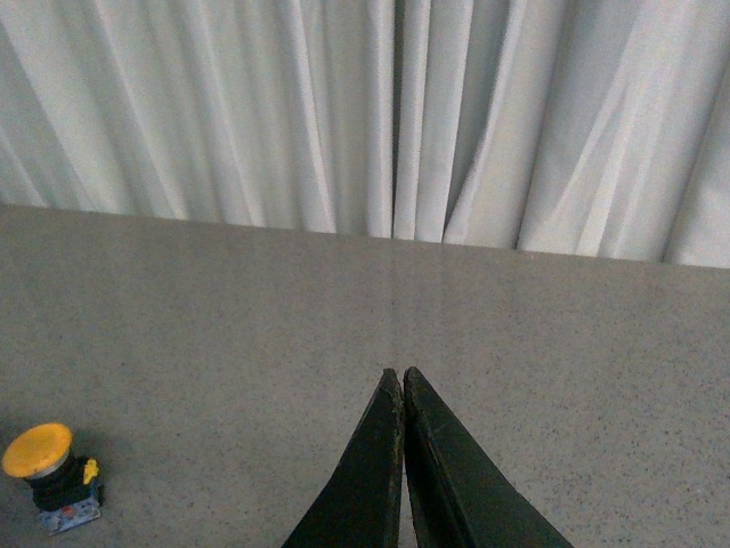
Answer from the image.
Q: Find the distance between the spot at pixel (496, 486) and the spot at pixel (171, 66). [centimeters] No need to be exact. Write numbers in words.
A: seventy-one centimetres
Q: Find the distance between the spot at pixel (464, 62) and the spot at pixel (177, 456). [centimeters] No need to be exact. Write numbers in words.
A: forty-seven centimetres
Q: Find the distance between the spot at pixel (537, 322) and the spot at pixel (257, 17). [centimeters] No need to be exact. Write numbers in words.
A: forty-nine centimetres
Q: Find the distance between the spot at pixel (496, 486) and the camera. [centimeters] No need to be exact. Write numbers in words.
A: seven centimetres
